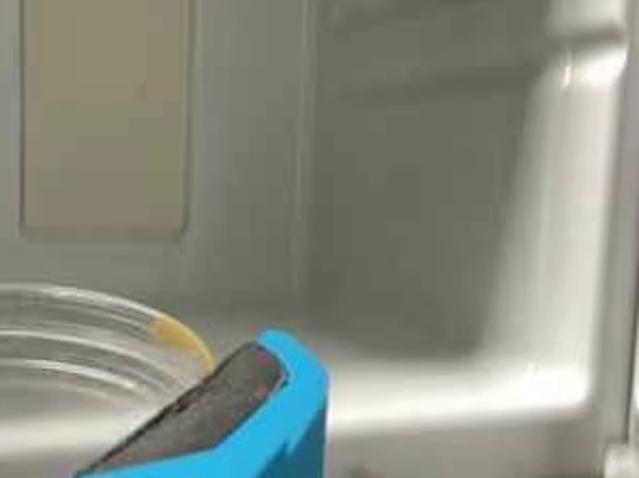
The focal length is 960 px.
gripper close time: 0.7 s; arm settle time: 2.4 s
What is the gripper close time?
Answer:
0.7 s
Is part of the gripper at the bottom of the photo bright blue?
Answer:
Yes, part of the gripper is bright blue.
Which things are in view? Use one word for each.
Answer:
Dish, panel, gripper, walls
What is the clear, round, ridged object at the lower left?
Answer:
A glass dish
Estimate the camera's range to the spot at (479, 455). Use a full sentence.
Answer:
Along the camera's viewing axis, the spot at (479, 455) is 36.1 cm out.
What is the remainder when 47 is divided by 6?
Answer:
5
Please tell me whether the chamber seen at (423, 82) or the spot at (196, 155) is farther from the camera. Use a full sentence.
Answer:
Between the chamber seen at (423, 82) and the spot at (196, 155), the greater distance from the camera belongs to the spot at (196, 155).
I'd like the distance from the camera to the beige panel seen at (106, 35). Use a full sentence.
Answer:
Along the camera's viewing axis, the beige panel seen at (106, 35) is 56.3 cm out.
